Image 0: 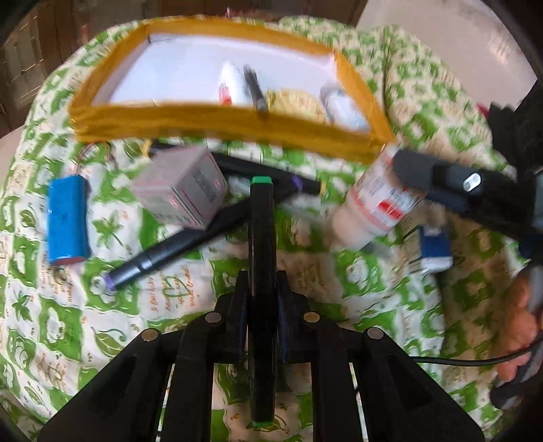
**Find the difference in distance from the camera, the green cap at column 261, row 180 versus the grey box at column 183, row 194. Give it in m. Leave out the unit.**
0.024

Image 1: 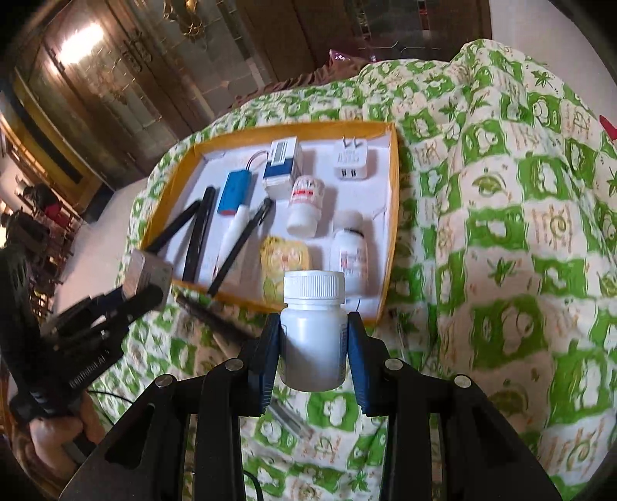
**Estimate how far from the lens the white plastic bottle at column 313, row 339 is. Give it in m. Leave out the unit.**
0.100

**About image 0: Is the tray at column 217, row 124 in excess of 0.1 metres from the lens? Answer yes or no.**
Yes

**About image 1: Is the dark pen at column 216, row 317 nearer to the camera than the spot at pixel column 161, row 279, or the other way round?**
spot at pixel column 161, row 279

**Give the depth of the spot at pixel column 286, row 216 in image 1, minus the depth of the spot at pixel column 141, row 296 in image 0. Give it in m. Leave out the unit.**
0.157

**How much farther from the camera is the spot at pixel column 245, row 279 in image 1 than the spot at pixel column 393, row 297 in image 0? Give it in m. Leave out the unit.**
0.110

